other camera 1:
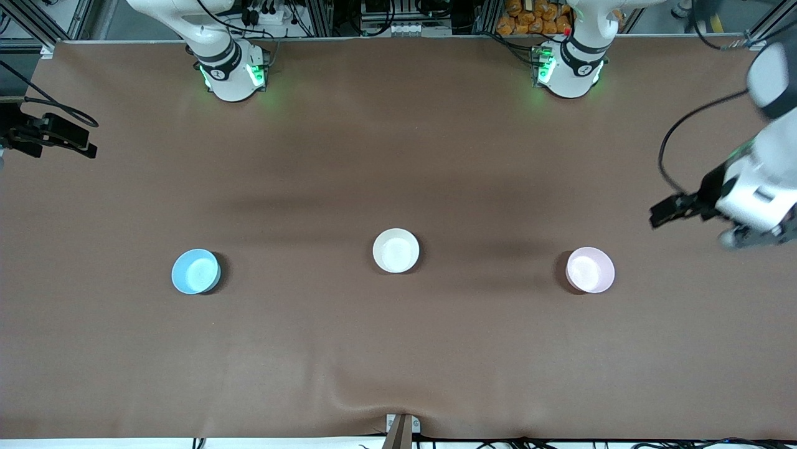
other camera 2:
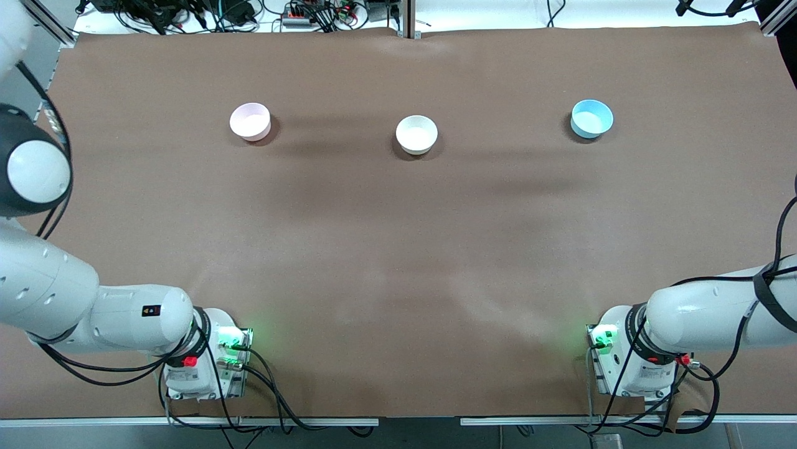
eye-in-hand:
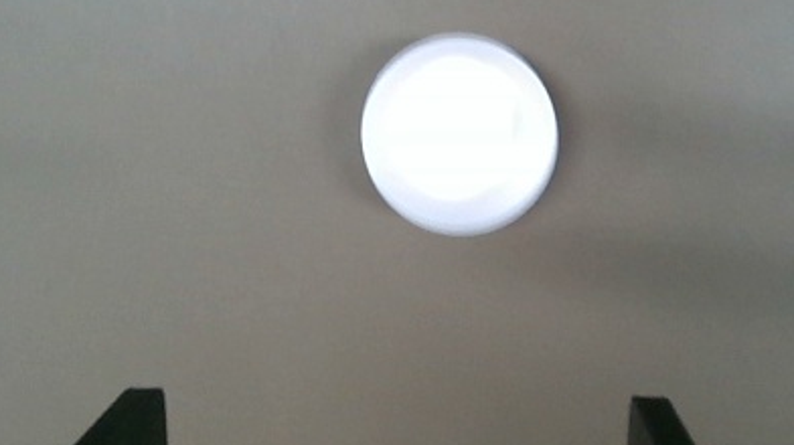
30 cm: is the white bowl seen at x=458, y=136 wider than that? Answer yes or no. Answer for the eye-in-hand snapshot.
No.
